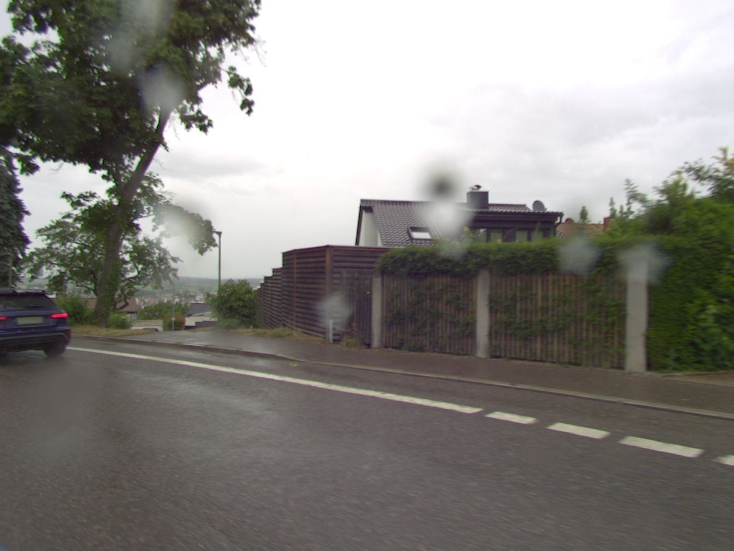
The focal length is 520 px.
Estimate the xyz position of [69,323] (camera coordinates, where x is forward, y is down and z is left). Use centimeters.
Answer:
(972, 86, 544)

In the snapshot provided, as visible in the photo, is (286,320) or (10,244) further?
(10,244)

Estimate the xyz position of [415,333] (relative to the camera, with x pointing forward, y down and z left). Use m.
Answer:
(9.91, 1.08, -0.93)

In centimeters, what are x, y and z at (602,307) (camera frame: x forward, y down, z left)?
(751, 45, -347)

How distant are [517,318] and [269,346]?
5249 mm

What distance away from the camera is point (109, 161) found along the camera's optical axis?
16772 millimetres

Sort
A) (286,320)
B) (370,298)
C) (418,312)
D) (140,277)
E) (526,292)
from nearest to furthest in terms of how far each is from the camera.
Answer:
(526,292)
(418,312)
(370,298)
(286,320)
(140,277)

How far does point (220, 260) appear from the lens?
68.2 ft

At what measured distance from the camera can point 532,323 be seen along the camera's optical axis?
827 centimetres

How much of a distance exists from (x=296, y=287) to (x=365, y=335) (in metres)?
3.18

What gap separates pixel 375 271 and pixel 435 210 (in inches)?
683

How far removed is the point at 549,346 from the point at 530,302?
0.76 m

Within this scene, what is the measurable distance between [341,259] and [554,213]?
536 inches

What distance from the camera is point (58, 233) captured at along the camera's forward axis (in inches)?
1123

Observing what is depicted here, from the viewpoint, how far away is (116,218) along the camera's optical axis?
53.7 ft

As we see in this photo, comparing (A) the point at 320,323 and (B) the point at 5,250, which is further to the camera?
(B) the point at 5,250

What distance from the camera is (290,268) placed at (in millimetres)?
14023

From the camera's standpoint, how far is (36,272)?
1087 inches

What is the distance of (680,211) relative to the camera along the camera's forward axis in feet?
24.4

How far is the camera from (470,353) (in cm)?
901

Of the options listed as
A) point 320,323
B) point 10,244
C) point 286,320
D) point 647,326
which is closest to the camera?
point 647,326

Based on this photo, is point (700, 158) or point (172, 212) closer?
point (700, 158)

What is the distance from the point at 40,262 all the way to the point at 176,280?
971 centimetres
